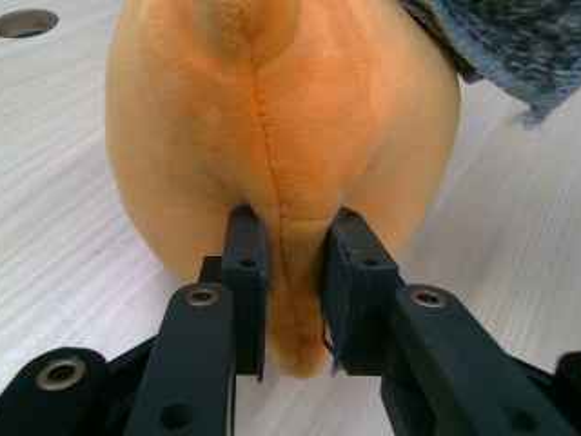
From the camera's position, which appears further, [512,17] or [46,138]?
[46,138]

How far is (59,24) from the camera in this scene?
0.960 feet

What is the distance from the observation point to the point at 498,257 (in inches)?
7.52

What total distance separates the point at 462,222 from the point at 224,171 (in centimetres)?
15.4

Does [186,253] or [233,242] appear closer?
[233,242]

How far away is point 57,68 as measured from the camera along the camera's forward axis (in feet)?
0.836

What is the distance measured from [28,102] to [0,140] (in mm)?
36

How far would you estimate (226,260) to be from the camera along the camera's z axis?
0.076m

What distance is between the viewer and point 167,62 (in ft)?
0.249

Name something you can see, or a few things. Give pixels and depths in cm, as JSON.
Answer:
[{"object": "orange plush toy", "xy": [282, 117], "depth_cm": 7.8}]

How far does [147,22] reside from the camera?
0.075m

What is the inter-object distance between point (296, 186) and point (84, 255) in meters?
0.126

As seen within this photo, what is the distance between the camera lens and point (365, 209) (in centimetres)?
10.2

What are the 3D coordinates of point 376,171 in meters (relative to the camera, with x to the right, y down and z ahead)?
(0.021, -0.011, 0.098)

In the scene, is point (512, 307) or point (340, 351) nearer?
point (340, 351)

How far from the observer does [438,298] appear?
7.3 cm

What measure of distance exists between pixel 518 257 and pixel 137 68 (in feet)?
0.606

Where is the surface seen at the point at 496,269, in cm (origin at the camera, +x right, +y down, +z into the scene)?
(9.3, 2.4, 18.6)
